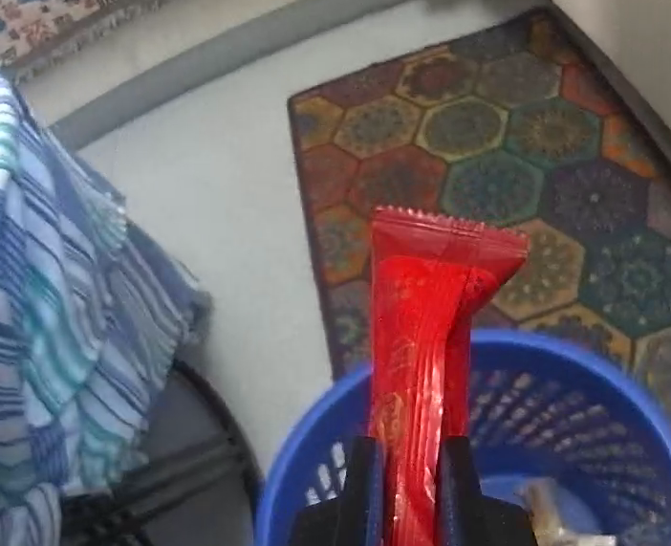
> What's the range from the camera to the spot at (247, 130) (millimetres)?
960 millimetres.
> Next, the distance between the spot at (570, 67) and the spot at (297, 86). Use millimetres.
454 millimetres.
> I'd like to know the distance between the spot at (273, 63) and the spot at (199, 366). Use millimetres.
606 millimetres.
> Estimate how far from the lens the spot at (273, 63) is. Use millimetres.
1055 millimetres.
